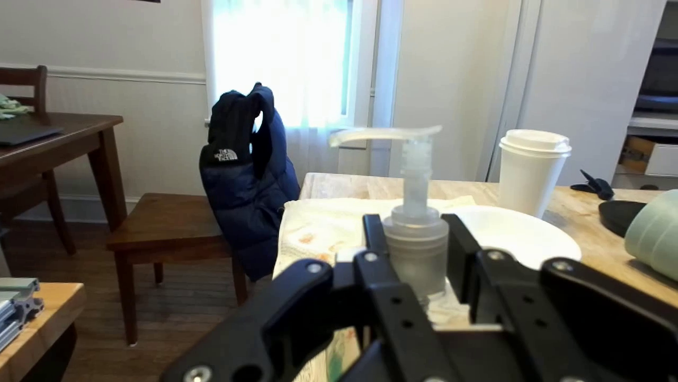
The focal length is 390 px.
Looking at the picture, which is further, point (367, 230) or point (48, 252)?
point (48, 252)

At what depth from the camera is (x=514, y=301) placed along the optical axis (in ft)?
0.316

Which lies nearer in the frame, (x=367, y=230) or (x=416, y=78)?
(x=367, y=230)

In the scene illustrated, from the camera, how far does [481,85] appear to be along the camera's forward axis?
147.4 cm

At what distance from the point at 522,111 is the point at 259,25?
1.291 meters

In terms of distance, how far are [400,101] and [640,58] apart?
2.960ft

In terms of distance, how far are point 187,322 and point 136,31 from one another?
146.3 cm

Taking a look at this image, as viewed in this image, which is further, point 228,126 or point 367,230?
point 228,126

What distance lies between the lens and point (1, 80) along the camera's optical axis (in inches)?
70.70

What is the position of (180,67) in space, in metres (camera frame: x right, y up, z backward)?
(-0.845, 0.667, -2.044)

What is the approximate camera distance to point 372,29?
1823 millimetres

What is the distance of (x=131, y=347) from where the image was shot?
4.882ft

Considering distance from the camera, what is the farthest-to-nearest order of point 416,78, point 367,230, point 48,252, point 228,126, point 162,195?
point 48,252 > point 162,195 > point 416,78 > point 228,126 > point 367,230

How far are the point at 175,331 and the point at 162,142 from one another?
1.090 meters

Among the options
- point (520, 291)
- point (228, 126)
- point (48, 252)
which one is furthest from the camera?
point (48, 252)

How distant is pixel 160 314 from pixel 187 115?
41.50 inches

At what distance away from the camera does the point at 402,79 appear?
1.461m

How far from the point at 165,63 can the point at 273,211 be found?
3.957 feet

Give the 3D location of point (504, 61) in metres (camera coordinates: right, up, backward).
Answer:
(0.595, 0.484, -1.422)

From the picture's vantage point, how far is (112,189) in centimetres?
180.3

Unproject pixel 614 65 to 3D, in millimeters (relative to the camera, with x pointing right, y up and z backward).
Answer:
(1018, 480, -1453)

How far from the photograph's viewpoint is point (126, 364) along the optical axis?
4.635 feet

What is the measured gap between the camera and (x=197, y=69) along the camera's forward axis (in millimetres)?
2050
